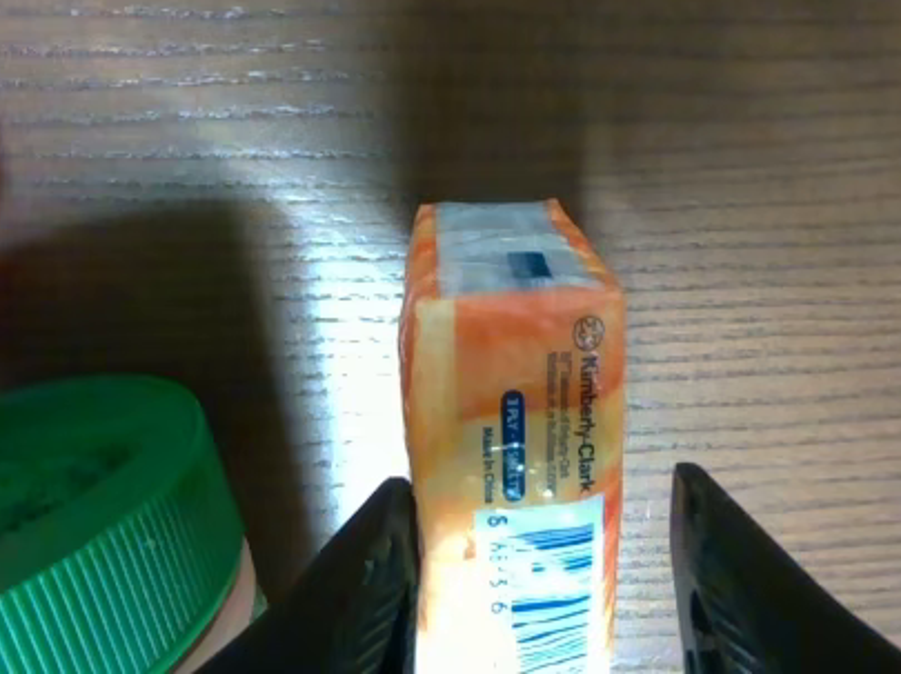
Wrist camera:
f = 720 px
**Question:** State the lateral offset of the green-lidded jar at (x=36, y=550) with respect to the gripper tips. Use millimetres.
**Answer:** 58 millimetres to the left.

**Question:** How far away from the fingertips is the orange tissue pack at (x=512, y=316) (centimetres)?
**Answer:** 3.4 centimetres.

